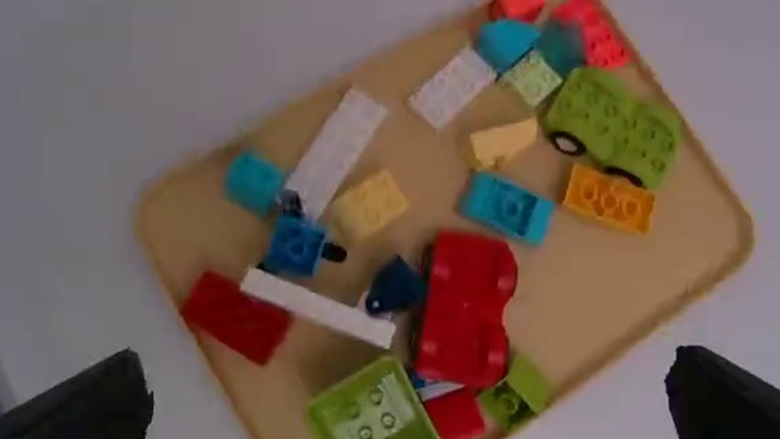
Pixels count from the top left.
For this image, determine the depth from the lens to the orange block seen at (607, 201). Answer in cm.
37.9 cm.
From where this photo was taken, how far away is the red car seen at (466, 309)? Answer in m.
0.348 m.
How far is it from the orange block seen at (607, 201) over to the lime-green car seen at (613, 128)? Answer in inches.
2.1 in.
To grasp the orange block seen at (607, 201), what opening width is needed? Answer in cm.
3.5 cm.
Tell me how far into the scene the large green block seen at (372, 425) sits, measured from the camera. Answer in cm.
33.6 cm.
